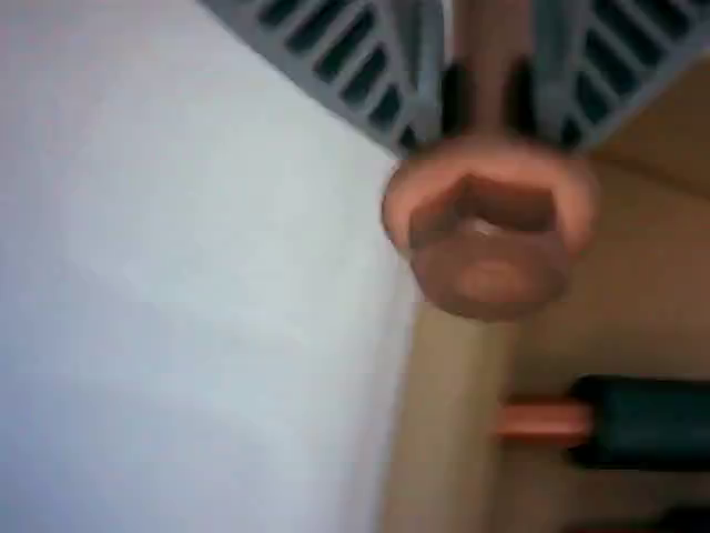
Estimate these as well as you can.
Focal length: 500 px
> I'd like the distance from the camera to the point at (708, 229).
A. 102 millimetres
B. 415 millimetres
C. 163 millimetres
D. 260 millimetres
C.
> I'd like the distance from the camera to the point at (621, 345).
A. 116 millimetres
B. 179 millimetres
B.
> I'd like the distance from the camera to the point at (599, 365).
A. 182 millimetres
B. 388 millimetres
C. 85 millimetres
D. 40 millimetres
A.
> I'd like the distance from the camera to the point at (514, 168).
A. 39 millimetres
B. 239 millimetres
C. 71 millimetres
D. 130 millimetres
C.
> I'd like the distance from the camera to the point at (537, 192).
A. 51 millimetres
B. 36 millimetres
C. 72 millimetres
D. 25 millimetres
C.
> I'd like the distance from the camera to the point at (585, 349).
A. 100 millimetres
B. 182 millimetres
B.
